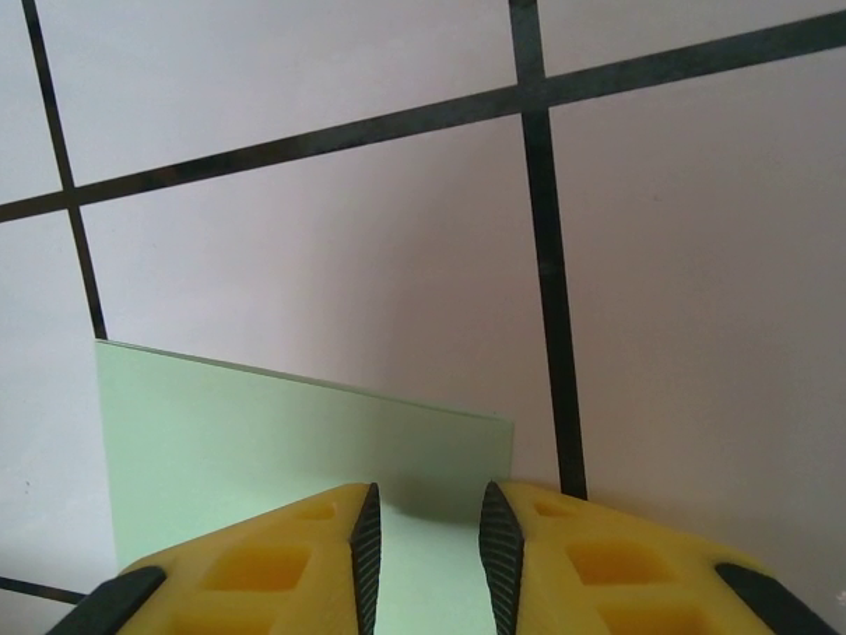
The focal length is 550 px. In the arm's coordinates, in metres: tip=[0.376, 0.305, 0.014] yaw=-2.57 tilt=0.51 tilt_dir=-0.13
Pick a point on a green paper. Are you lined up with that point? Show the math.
Green paper: at (216, 445)
Spot straight below the gripper: (443, 500)
Gap right in the image ≈ -0.051 m
Gap up in the image ≈ 0.004 m
Image right, in the arm's axes = (cos(yaw), sin(yaw)) = (cos(-2.57), sin(-2.57)) = (-0.841, -0.541)
Image up, in the arm's axes = (-sin(yaw), cos(yaw)) = (0.541, -0.841)
Move = gap right · image right + gap up · image up = -0.051 · (-0.841, -0.541) + 0.004 · (0.541, -0.841) = (0.045, 0.024) m
Target = tip + move = (0.376, 0.305) + (0.045, 0.024) = (0.421, 0.329) m
Length of the move = √(0.045² + 0.024²) = 0.051 m
Lined up (within 0.02 m)? 0.051 ≥ 0.02, so no
